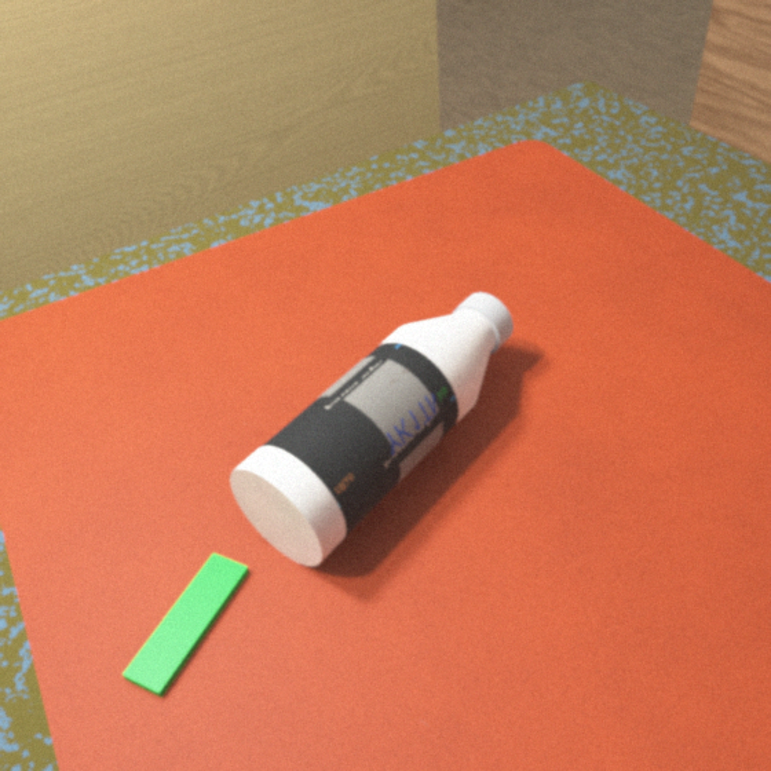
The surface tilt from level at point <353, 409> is 9 degrees.
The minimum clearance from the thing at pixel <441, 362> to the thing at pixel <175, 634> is 1.6 cm.
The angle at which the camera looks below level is 43 degrees.
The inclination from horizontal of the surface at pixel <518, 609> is 0 degrees.
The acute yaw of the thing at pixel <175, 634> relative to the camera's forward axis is 30 degrees.
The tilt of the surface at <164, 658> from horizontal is 0 degrees.
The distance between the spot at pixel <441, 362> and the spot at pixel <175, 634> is 16.2 cm.
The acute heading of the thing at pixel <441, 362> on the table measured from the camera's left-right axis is 51 degrees.
